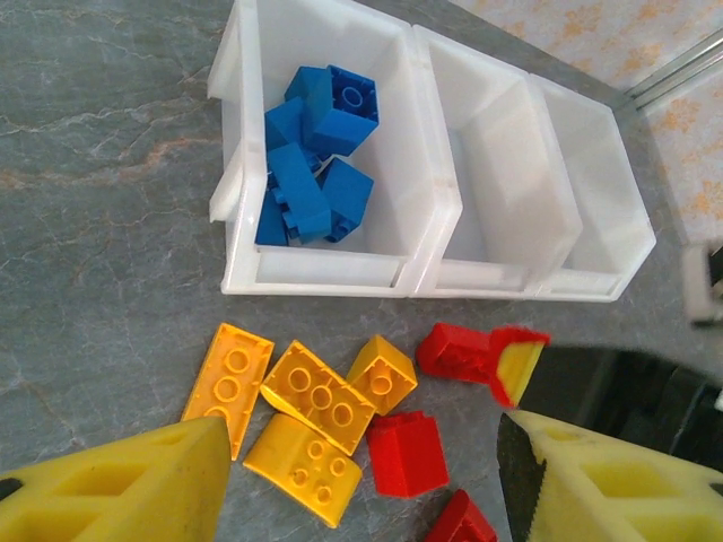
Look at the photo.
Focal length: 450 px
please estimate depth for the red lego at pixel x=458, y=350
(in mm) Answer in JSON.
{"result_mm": 293}
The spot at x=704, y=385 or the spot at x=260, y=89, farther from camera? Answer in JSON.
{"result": "spot at x=260, y=89"}
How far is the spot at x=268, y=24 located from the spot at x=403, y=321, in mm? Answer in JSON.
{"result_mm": 212}
